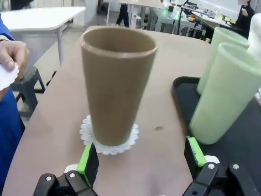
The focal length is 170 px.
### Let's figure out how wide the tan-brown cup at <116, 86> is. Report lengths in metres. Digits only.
0.070

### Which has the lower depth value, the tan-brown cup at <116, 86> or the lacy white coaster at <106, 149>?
tan-brown cup

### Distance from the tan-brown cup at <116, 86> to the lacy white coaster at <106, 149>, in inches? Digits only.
4.9

